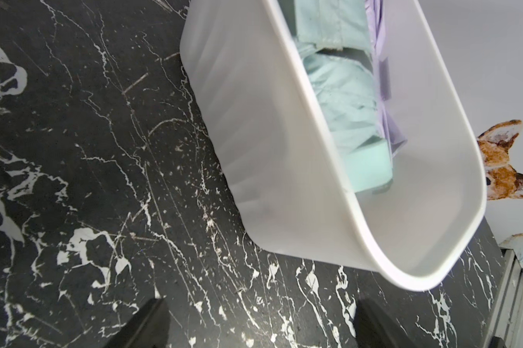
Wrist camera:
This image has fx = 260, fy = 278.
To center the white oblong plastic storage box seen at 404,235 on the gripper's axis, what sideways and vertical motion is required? Right: 98 mm, down: 35 mm.
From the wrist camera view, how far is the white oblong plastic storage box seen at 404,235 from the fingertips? About 130 mm.
